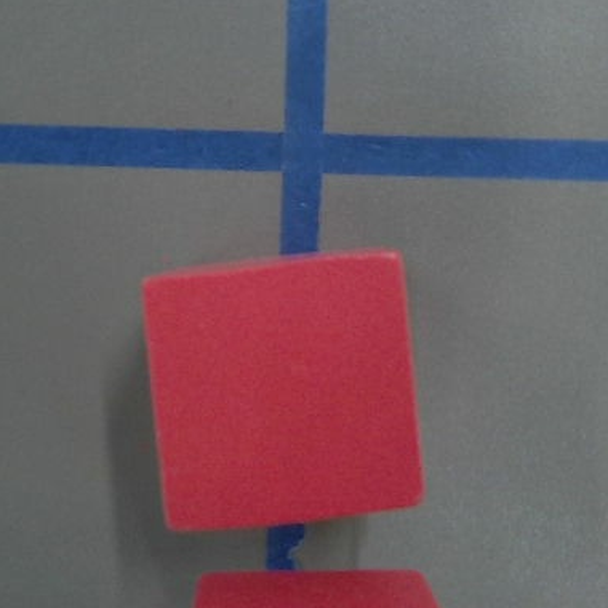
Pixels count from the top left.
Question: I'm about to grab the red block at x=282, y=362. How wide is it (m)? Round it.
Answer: 0.05 metres.

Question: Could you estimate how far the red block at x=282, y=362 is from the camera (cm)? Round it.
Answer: 14 centimetres.

